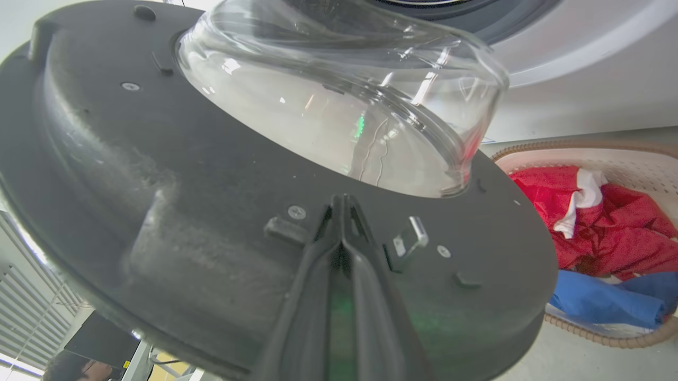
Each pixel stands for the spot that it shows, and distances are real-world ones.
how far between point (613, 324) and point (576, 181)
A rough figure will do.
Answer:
20 centimetres
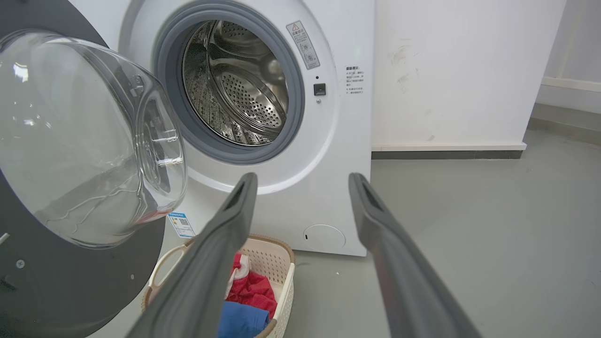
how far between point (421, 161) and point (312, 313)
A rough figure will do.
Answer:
83 centimetres
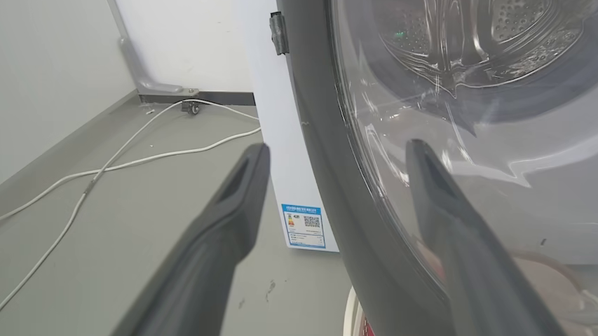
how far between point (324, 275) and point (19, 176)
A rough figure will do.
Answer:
81 centimetres
